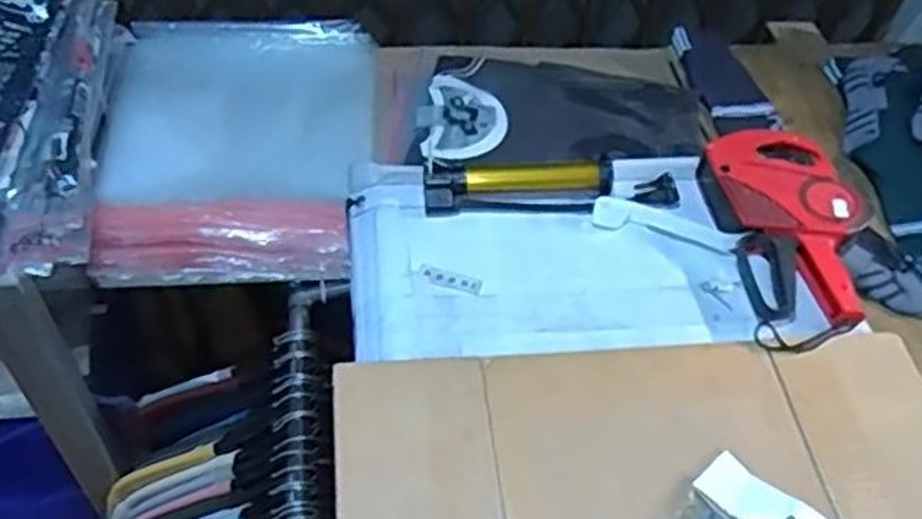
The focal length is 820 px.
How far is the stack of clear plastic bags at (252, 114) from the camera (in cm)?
101.4
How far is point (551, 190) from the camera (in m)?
0.799
